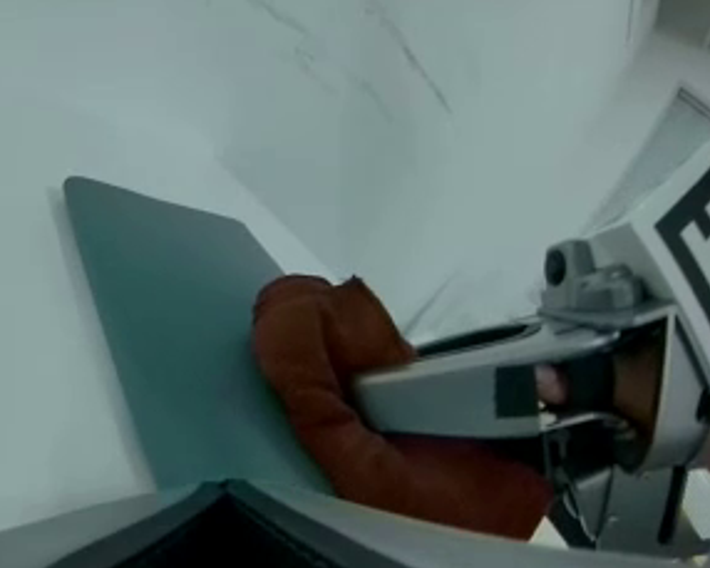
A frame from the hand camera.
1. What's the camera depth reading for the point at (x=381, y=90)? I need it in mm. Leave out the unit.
641
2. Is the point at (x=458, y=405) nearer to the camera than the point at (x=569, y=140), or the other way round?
point at (x=458, y=405)
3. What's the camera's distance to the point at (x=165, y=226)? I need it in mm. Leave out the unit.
203
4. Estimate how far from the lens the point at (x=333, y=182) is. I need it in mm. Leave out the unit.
719
